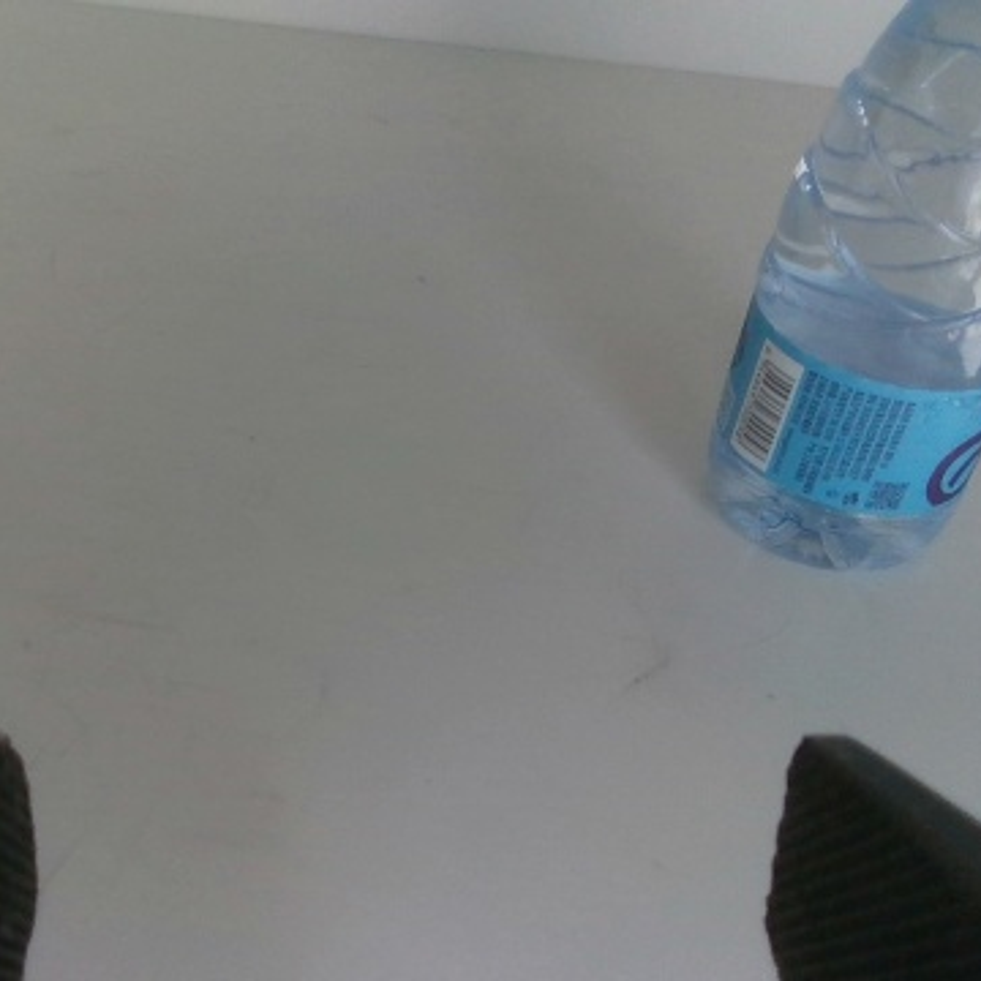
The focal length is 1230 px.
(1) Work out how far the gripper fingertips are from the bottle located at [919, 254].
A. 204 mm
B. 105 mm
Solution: A
